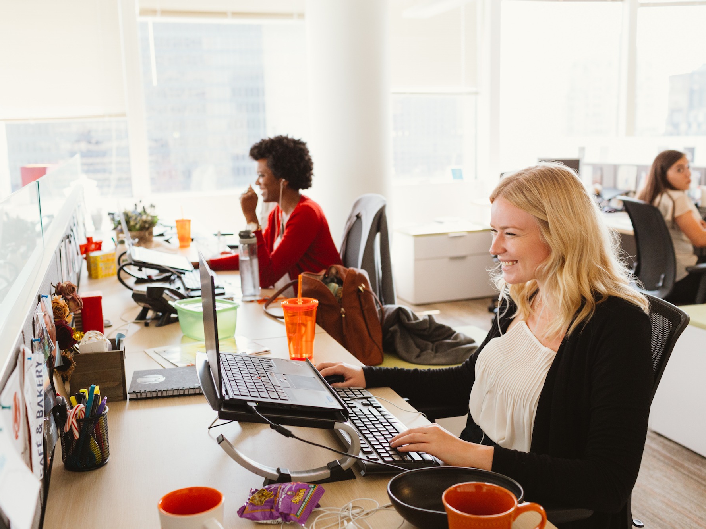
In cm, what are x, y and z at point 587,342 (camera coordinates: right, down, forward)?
(43, 14, 119)

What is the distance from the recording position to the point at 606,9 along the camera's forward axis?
5.94m

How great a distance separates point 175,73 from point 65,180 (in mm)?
2444

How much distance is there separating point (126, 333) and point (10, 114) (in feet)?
11.6

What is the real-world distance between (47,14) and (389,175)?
8.98 feet

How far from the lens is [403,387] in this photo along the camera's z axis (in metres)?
1.52

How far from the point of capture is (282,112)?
547 centimetres

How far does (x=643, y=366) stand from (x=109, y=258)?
240 centimetres

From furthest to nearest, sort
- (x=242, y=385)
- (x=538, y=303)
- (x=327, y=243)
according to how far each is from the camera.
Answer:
1. (x=327, y=243)
2. (x=538, y=303)
3. (x=242, y=385)

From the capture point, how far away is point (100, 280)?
9.21 ft

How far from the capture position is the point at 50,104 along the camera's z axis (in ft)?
15.7

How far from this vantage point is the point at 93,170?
5082mm

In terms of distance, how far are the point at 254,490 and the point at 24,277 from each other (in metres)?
0.62

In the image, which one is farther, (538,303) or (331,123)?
(331,123)

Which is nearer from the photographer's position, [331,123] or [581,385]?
[581,385]

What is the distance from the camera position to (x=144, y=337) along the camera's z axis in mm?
1926

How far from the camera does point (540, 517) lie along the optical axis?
3.25 ft

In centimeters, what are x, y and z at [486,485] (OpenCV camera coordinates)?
(17, 28, 84)

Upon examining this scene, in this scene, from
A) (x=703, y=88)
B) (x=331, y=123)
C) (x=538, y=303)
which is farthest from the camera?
(x=703, y=88)

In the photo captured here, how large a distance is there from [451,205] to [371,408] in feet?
15.7

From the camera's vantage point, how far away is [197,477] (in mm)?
1102

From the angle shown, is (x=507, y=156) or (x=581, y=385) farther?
(x=507, y=156)

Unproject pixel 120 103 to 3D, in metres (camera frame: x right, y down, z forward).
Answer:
(-1.80, -1.24, 4.99)
